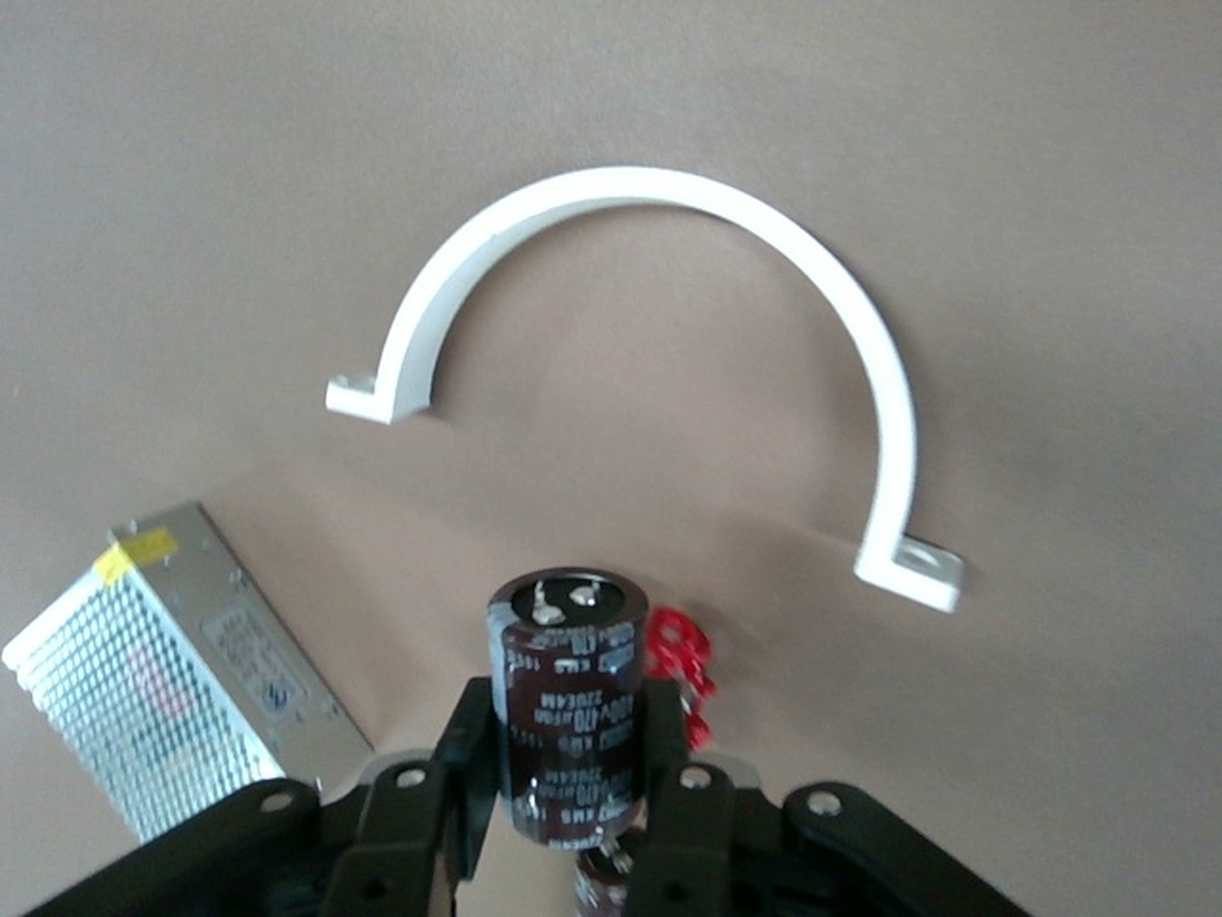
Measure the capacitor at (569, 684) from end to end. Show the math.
Real size ≈ 5.3 cm
Opposite edges: (569, 568), (569, 849)
Size in pixels = 849 − 568 = 281 px
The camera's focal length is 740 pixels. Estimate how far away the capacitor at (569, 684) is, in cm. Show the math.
Distance = focal length × real size ÷ size in pixels = 740 × 5.3 ÷ 281 = 14.0 cm
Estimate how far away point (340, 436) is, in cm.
27.1
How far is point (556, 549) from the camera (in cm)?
25.5
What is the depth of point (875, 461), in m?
0.215
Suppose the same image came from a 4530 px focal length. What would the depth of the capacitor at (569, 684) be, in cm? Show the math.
Distance = focal length × real size ÷ size in pixels = 4530 × 5.3 ÷ 281 = 85.4 cm
